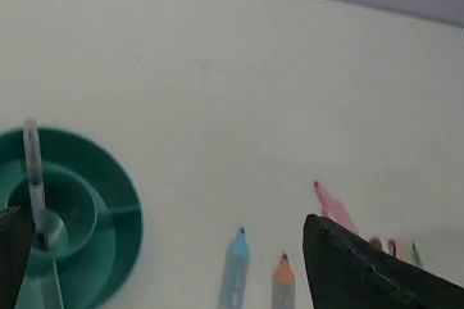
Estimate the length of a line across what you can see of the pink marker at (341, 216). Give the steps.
Physical size ~ 6.5 cm
Endpoints: (317, 195), (357, 230)
Size in pixels = sqrt((357 - 317)**2 + (230 - 195)**2) = 53 px
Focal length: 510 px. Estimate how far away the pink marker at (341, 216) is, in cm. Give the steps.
Depth = focal length * physical size / size in pixels = 510 * 6.5 / 53 = 62.5 cm
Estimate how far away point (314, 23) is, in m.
0.70
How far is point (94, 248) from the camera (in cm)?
43.7
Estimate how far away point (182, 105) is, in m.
0.56
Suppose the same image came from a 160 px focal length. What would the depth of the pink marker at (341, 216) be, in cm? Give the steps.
Depth = focal length * physical size / size in pixels = 160 * 6.5 / 53 = 19.6 cm
